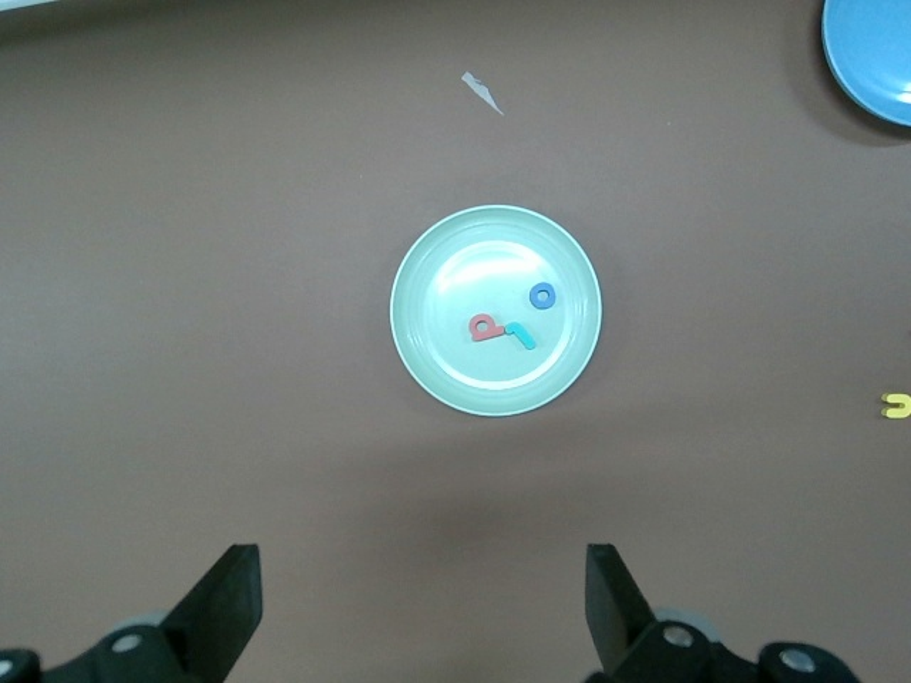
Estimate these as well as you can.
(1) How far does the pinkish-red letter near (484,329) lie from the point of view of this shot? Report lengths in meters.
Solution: It's about 0.538 meters away.
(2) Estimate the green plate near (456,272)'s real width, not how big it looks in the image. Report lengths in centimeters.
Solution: It's about 19.9 centimeters across.
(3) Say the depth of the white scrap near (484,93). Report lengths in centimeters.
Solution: Roughly 53.4 centimeters from the viewpoint.
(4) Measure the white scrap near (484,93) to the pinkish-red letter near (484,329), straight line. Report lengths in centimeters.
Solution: Around 23.0 centimeters, point to point.
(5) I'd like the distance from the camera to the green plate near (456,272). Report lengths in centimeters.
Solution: The depth is 53.6 centimeters.
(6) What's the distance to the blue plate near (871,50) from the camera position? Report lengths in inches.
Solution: It's about 20.1 inches away.
